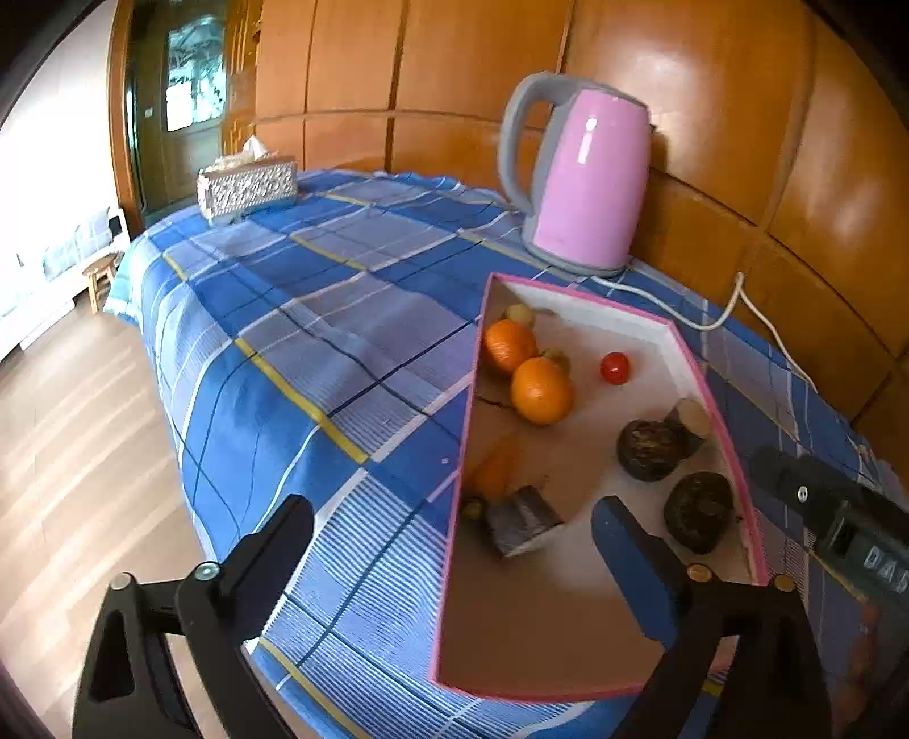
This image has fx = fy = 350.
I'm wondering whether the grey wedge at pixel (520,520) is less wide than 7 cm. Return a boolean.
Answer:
True
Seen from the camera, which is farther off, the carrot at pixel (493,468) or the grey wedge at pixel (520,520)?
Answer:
The carrot.
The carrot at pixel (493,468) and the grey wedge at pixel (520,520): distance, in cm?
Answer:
3.5 cm.
